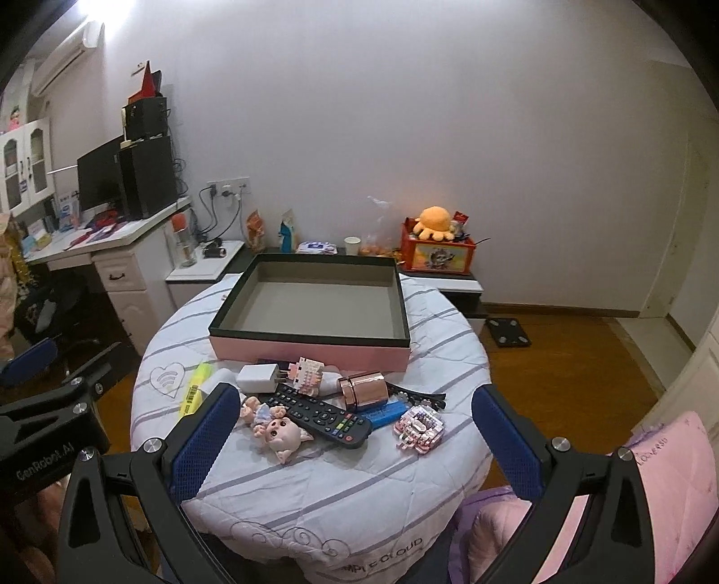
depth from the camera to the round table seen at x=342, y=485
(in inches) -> About 9.6 in
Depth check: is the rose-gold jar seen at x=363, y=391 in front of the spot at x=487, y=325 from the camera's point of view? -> Yes
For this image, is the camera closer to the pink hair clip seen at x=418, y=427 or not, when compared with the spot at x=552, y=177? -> Yes
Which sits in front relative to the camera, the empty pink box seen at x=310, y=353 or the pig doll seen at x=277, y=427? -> The pig doll
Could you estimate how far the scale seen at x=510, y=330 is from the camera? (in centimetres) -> About 150.3 cm
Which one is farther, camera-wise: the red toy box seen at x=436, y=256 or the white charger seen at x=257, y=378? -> The red toy box
